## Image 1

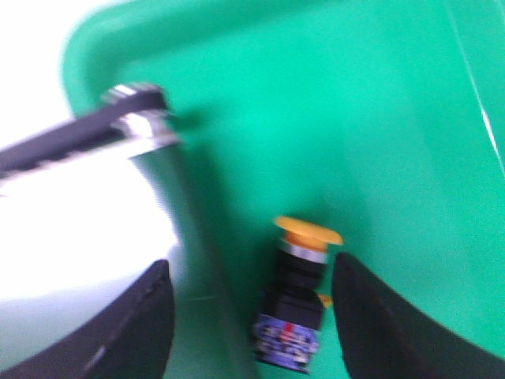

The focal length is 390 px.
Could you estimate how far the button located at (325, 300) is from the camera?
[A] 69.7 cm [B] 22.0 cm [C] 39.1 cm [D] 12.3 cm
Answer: [B]
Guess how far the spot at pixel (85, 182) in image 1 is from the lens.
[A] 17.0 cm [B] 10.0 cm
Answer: [A]
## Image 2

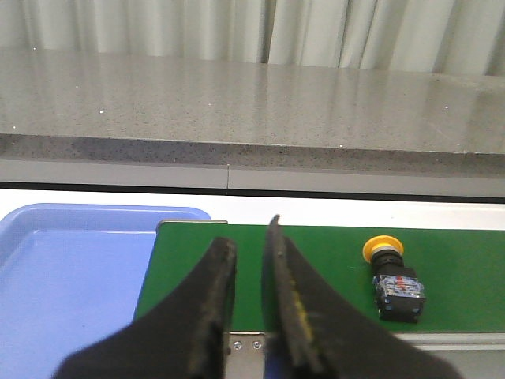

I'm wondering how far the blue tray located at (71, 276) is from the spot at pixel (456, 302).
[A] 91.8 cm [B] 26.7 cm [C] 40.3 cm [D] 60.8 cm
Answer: [C]
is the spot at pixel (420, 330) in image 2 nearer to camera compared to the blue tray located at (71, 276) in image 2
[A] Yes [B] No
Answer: [A]
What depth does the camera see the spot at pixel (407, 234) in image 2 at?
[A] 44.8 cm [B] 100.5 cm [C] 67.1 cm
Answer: [A]
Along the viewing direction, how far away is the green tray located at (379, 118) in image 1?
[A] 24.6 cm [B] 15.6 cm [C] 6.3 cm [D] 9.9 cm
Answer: [A]
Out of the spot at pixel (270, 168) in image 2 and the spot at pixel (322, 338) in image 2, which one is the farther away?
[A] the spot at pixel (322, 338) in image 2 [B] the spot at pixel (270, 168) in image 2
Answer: [B]
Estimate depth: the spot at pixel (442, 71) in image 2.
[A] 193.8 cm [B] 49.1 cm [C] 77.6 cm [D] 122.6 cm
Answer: [D]
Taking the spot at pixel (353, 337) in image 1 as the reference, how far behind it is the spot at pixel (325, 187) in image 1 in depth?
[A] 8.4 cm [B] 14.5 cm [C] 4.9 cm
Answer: [B]
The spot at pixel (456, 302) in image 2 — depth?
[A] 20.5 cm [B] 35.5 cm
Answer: [B]
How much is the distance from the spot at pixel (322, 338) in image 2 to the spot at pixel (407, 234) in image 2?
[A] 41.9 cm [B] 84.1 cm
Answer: [A]
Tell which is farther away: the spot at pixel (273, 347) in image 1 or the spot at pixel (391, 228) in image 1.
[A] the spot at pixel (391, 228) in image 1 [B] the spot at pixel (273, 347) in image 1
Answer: [A]
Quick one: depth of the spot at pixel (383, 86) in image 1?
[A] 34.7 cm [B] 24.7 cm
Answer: [B]
